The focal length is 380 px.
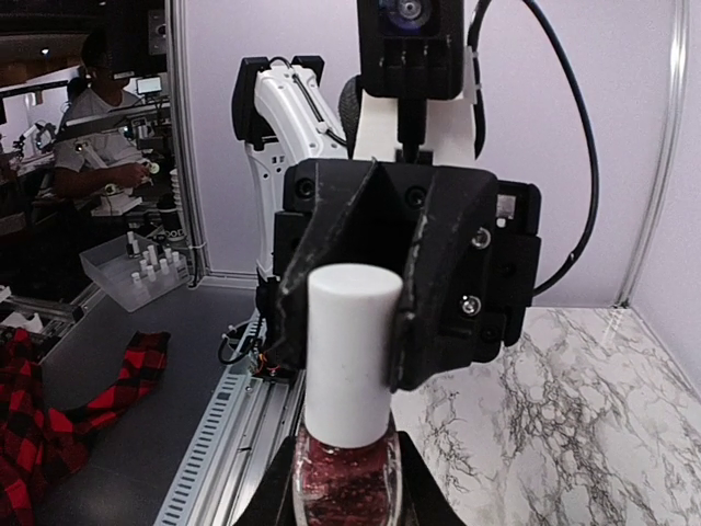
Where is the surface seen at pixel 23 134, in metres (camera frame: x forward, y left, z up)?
(2.571, 3.021, 1.193)

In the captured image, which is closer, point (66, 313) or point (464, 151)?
point (464, 151)

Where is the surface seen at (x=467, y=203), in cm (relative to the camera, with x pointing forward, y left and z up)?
(9.2, -3.2, 1.4)

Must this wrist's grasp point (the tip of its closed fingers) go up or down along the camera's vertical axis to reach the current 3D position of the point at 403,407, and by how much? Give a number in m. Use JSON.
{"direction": "down", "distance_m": 0.157}

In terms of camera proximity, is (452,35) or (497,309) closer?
(452,35)

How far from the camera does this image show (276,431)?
1.531ft

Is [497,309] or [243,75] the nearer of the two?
[497,309]

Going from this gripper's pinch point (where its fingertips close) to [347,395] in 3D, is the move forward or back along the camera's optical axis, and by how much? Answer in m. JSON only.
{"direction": "back", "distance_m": 0.031}

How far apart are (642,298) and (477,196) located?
3.001 ft

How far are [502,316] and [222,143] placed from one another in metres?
0.706

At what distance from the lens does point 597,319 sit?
672 millimetres

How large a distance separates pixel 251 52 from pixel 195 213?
14.18 inches

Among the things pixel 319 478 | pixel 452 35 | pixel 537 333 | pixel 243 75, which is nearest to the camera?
pixel 319 478

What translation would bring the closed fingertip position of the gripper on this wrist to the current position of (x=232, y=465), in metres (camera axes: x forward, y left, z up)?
(0.318, 0.136, -0.205)

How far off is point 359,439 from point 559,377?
0.614 meters

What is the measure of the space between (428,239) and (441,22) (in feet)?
0.255

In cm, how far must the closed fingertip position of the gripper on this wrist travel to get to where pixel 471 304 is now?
6.0

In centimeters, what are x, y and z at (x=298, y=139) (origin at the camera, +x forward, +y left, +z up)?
(32.3, 3.8, 10.6)

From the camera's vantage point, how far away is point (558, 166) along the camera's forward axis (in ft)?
2.197

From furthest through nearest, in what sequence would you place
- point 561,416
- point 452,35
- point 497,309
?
point 561,416
point 497,309
point 452,35

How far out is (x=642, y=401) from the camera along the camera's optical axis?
0.458 m

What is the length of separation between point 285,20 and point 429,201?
2.225 ft

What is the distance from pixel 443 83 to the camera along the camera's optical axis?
0.368 ft

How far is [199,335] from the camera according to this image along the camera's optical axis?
641 millimetres

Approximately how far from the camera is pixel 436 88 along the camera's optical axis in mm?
114

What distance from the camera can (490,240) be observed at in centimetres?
11.5

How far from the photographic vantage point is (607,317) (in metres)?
0.677
